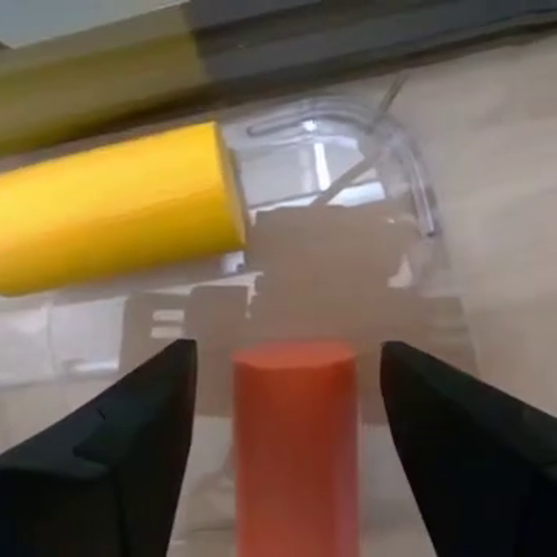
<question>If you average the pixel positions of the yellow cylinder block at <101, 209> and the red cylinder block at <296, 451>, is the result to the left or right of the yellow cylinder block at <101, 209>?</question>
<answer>Right.</answer>
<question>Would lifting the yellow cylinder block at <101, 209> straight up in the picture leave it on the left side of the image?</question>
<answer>Yes.</answer>
